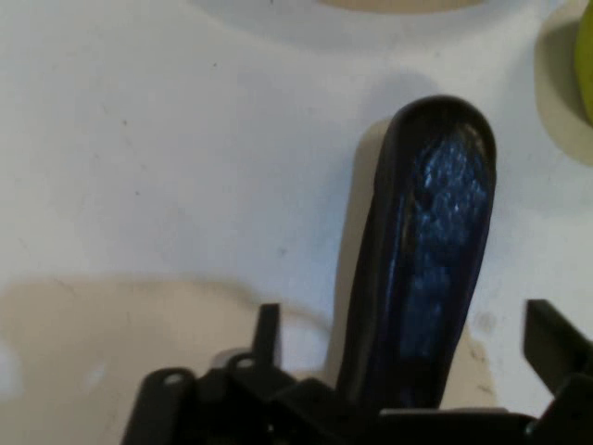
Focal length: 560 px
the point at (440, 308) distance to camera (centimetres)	20.1
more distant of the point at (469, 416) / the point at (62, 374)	point at (62, 374)
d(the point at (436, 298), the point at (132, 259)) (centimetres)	11.7
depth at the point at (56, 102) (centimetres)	22.5
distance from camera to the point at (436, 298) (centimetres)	20.1
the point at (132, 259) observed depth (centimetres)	22.0
